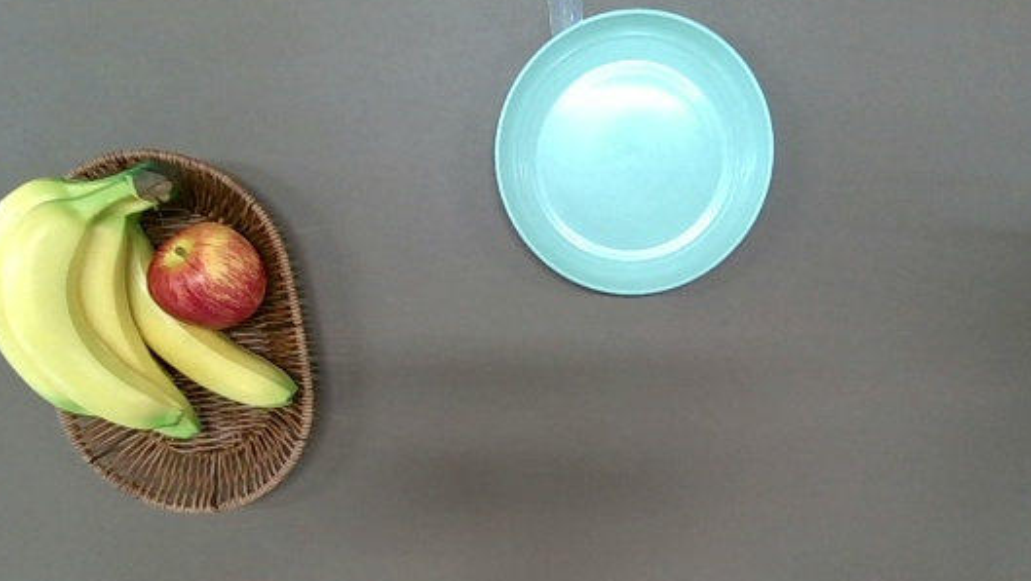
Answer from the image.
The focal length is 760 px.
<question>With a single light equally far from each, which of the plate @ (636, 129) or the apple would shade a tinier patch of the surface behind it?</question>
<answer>the apple</answer>
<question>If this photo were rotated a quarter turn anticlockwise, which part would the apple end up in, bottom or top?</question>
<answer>bottom</answer>
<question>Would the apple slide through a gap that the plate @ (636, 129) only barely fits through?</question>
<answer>yes</answer>
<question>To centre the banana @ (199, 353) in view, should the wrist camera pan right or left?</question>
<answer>left</answer>
